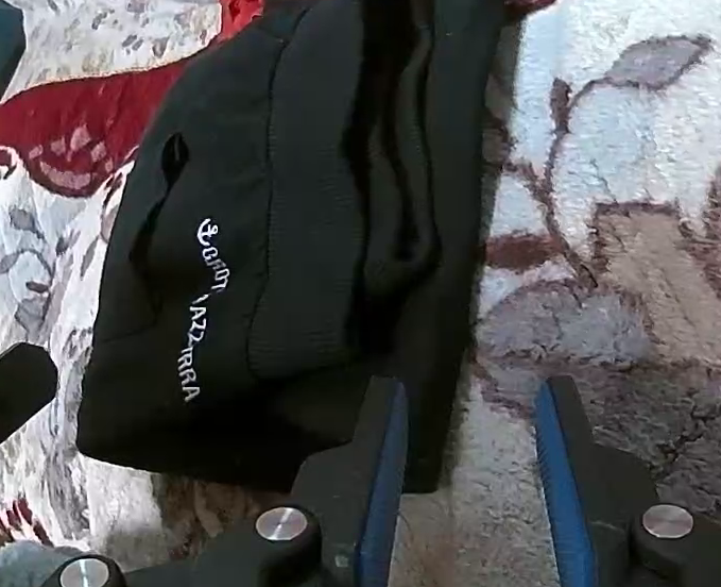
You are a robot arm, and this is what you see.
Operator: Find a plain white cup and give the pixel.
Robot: Not in this picture
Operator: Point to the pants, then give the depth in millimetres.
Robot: x=296, y=245, 198 millimetres
